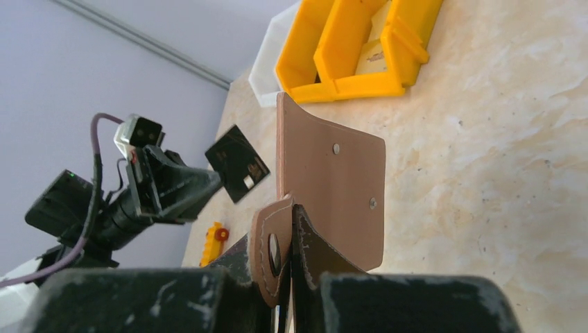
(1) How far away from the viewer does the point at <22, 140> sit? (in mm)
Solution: Around 690mm.
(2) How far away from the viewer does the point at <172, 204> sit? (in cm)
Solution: Around 34.4cm.
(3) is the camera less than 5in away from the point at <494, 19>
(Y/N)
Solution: N.
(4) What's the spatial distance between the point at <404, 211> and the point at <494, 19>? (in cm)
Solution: Around 21.6cm.
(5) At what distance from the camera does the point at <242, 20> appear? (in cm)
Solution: Around 76.5cm.
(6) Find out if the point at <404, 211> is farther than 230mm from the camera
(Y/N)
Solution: Y.
